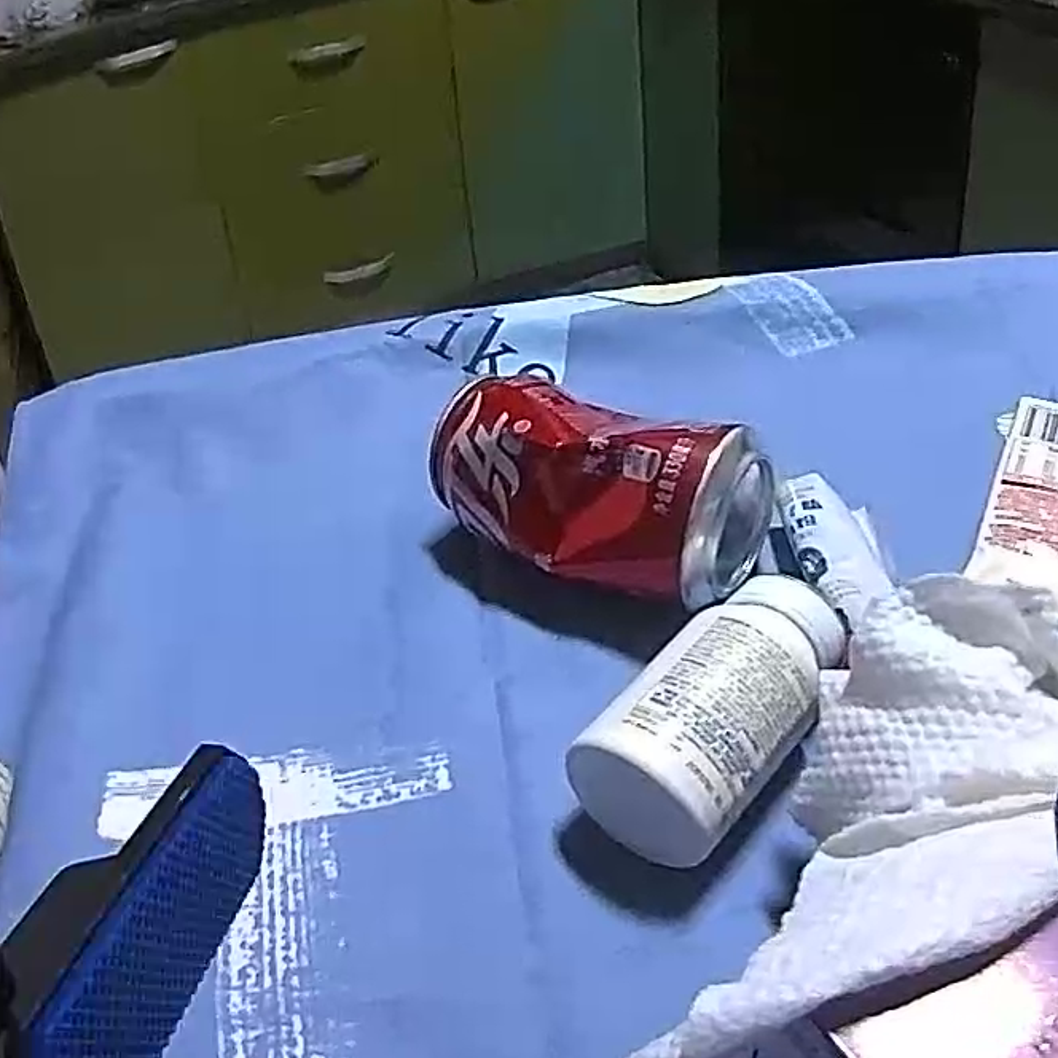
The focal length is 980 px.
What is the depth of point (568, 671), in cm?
32.0
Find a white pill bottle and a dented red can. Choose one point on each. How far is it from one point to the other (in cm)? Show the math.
White pill bottle: at (713, 714), depth ≈ 25.1 cm
Dented red can: at (601, 505), depth ≈ 31.6 cm
Gap across the image ≈ 6.2 cm
Depth gap = 31.6 − 25.1 = 6.5 cm
Distance = √(gap across the image² + depth gap²) = √(6.2² + 6.5²) = 9.0 cm
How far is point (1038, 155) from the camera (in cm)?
111.0
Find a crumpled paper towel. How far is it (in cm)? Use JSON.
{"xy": [936, 762], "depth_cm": 20.0}
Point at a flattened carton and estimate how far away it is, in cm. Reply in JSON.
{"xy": [1047, 491], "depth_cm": 30.5}
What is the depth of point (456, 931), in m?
0.25
